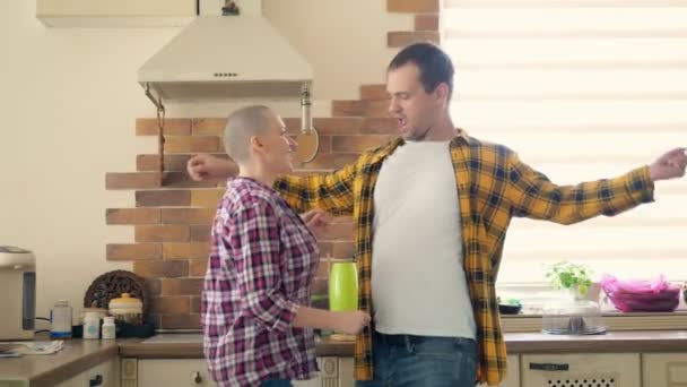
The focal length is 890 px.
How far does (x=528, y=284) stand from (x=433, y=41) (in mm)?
1051

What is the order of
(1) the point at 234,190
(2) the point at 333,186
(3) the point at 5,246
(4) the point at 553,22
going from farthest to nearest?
(4) the point at 553,22 → (3) the point at 5,246 → (2) the point at 333,186 → (1) the point at 234,190

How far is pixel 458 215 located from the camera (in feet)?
7.61

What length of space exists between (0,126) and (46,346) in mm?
1191

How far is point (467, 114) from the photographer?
3.67 m

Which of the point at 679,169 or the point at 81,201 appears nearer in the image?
the point at 679,169

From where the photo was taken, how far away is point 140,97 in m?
3.48

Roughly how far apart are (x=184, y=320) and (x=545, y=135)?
1642mm

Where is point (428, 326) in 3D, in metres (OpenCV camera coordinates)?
(0.21, 0.33, 2.21)

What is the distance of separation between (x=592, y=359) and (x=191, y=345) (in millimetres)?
1310

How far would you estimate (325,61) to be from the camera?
352 centimetres

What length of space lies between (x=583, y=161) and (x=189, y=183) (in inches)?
63.1

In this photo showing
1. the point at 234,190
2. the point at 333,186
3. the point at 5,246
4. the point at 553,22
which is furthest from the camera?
the point at 553,22

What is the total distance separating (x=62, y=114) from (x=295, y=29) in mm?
970

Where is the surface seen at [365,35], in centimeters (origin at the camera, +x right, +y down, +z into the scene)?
(9, -62, 353)

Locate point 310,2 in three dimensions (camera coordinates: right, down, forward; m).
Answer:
(-0.13, -0.76, 3.54)

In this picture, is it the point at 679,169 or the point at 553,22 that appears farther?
the point at 553,22

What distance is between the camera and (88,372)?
101 inches

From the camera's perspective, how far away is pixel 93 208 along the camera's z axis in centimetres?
345

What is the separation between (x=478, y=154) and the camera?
2357mm

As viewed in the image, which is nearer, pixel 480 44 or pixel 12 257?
pixel 12 257

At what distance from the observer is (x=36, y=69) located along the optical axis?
3.49 metres

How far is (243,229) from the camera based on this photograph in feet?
6.40
